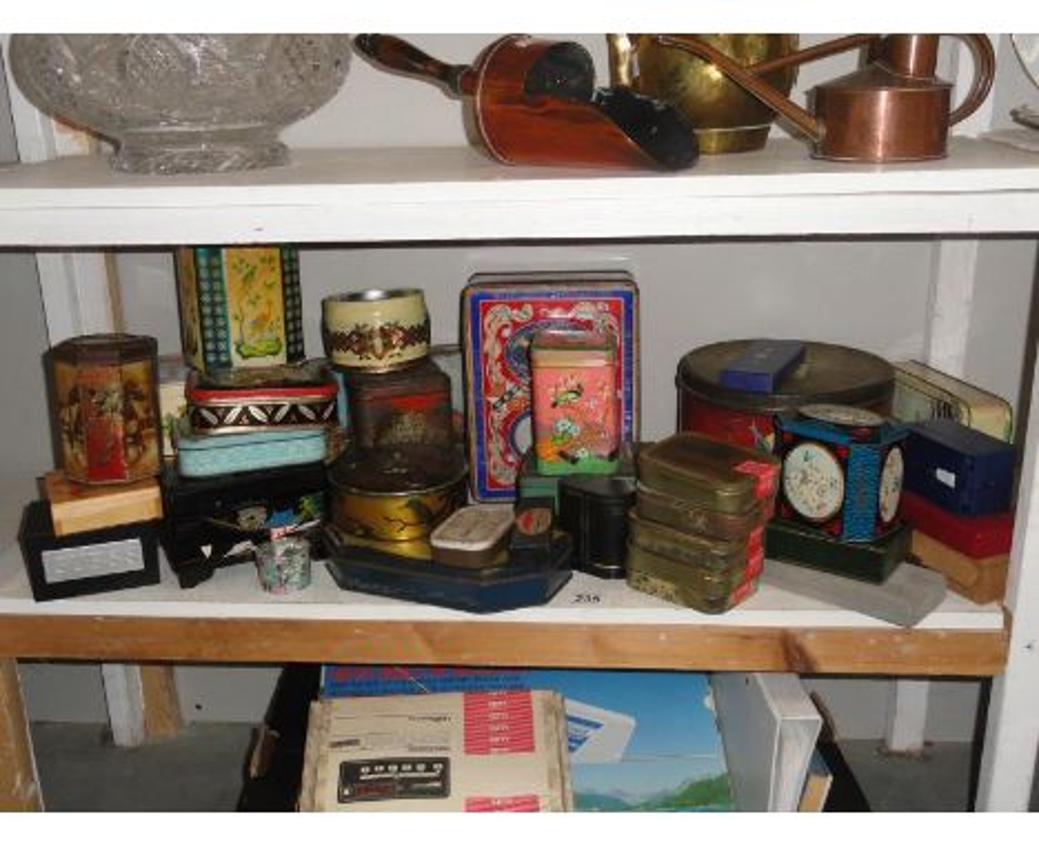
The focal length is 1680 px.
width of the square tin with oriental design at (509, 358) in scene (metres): 0.2
